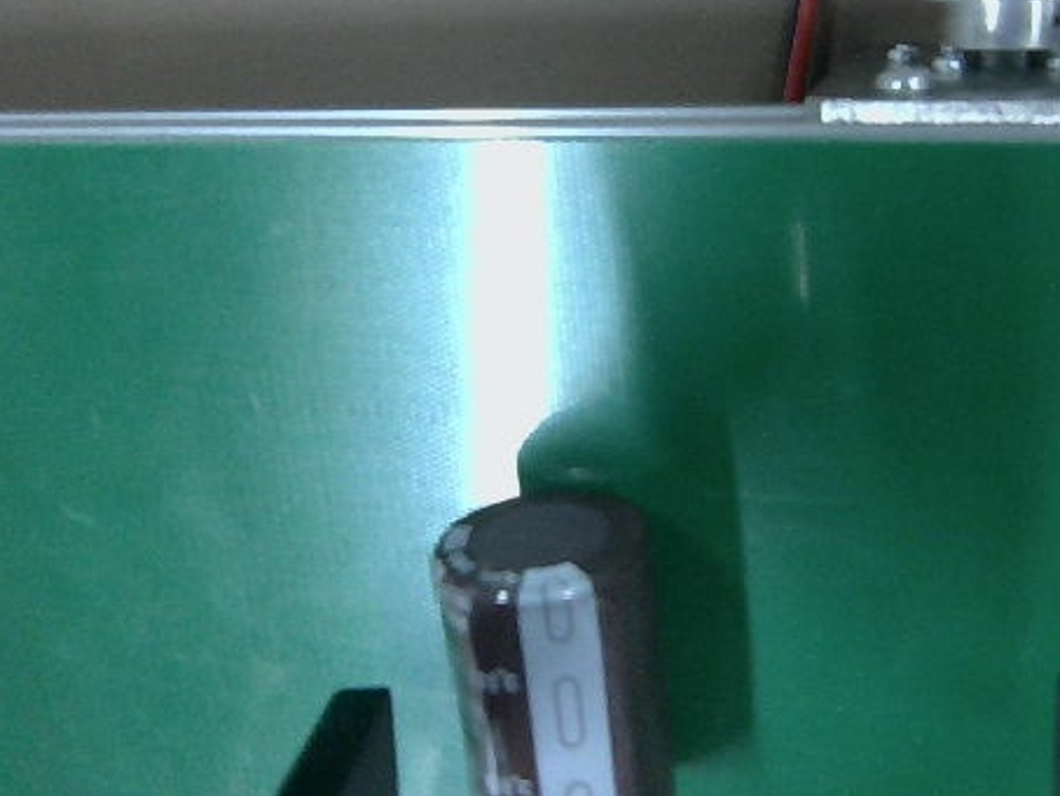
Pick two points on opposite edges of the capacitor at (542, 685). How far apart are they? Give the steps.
Actual size ≈ 2.8 cm
Opposite edges: (459, 694), (659, 673)
Apparent size = √((659 − 459)² + (694 − 673)²) = 201 px
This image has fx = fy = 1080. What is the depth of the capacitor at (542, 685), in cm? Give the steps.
Distance = focal length × actual size ÷ apparent size = 1080 × 2.8 ÷ 201 = 15.0 cm
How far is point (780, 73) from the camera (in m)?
0.20
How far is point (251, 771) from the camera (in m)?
0.20
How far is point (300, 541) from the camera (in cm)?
18.1
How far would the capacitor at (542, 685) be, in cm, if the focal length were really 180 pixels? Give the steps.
Distance = focal length × actual size ÷ apparent size = 180 × 2.8 ÷ 201 = 2.5 cm
